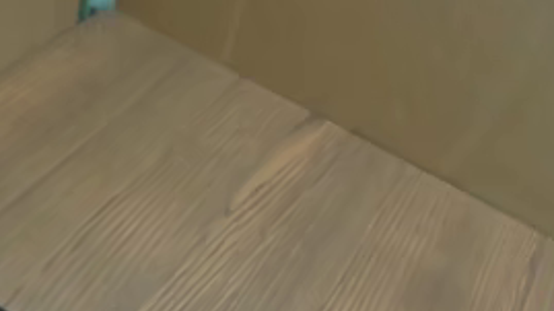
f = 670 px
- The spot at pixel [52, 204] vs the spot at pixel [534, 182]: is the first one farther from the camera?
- no
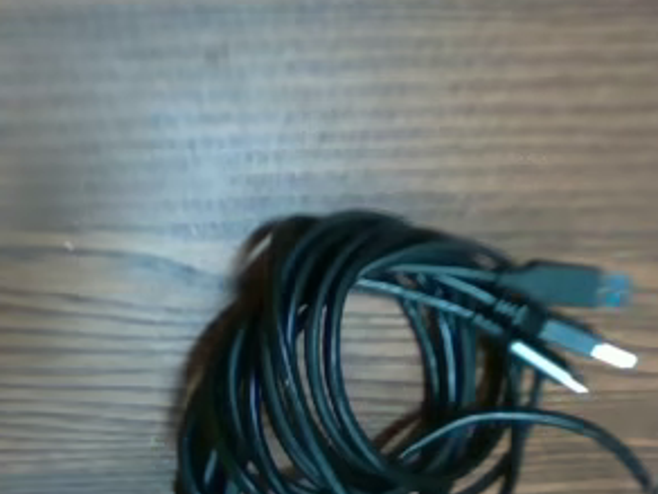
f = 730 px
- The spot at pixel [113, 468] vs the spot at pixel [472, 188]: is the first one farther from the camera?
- no
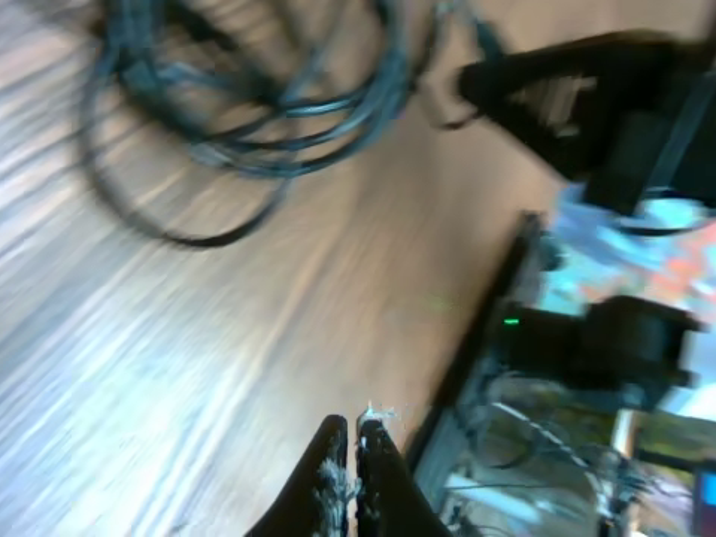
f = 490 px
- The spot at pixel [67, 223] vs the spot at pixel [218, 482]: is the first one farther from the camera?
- no
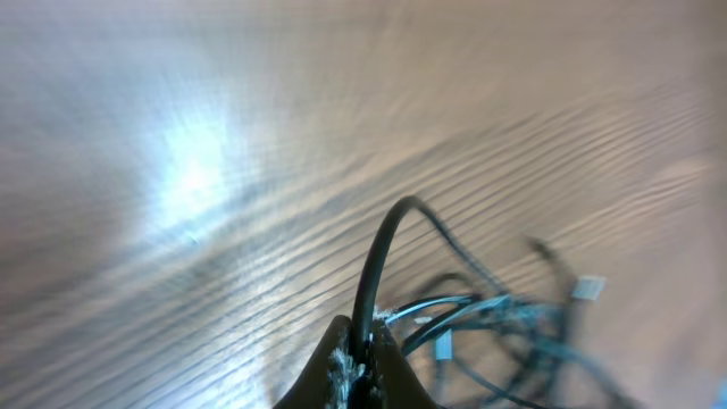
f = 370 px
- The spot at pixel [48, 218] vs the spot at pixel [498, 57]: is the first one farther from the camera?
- no
